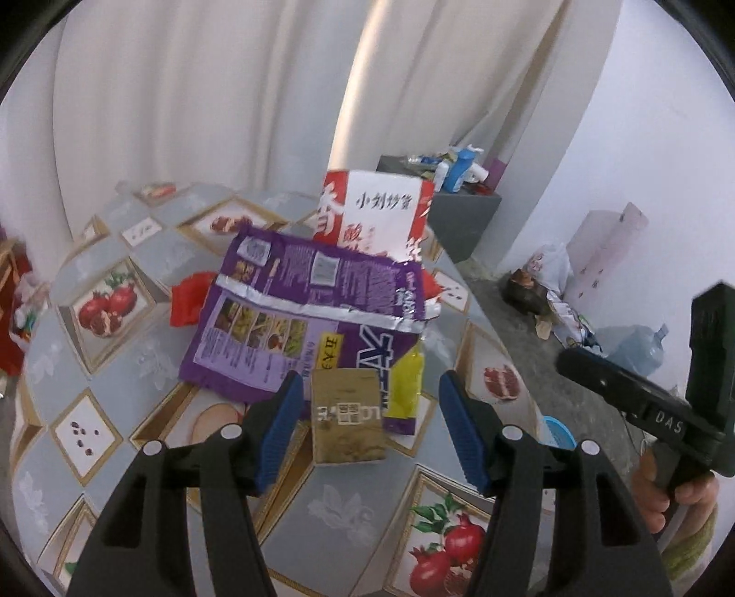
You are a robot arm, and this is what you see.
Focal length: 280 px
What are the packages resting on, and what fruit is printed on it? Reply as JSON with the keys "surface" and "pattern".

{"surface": "table with a grey patterned cover", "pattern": "pomegranates"}

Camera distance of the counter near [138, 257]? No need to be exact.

The camera is separated from the counter near [138, 257] by 27 centimeters.

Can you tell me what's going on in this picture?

A dark two-fingered gripper reaches toward a small gold box in front of a purple package and a red-and-white bag, with a person's hand visible at the right.

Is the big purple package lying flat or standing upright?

Lying flat

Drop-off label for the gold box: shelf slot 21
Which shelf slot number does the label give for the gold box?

The label gives shelf slot 21.

